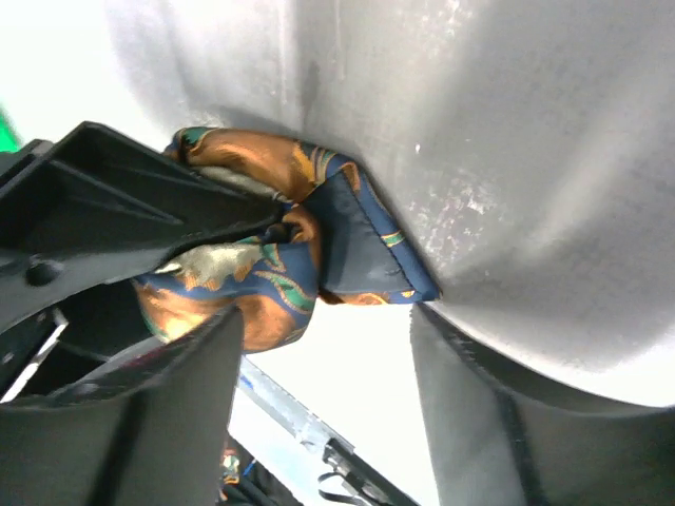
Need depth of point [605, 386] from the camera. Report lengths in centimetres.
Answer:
Roughly 12.4 centimetres from the viewpoint.
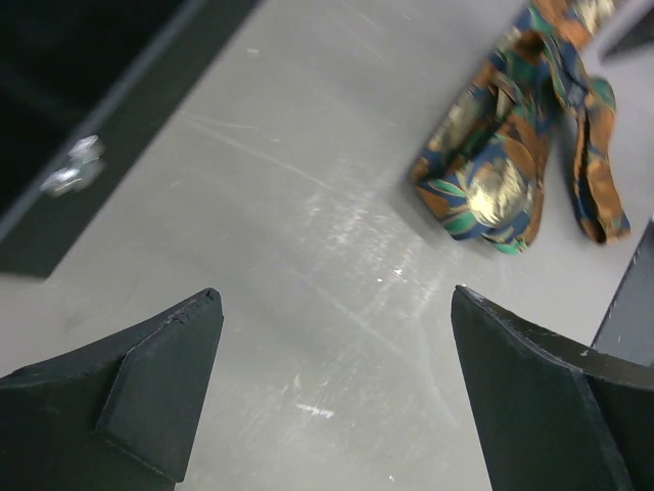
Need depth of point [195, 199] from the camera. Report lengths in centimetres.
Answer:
Roughly 27.7 centimetres from the viewpoint.
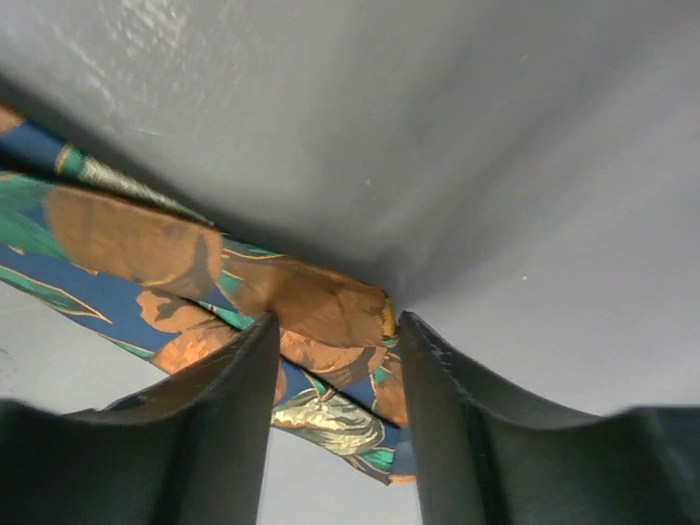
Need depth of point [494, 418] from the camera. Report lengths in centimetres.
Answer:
Roughly 6.5 centimetres from the viewpoint.
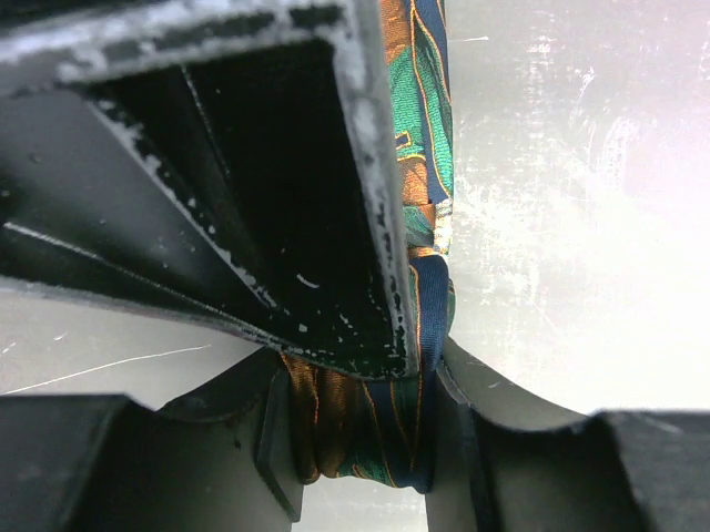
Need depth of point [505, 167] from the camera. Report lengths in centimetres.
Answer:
Roughly 14.2 centimetres from the viewpoint.
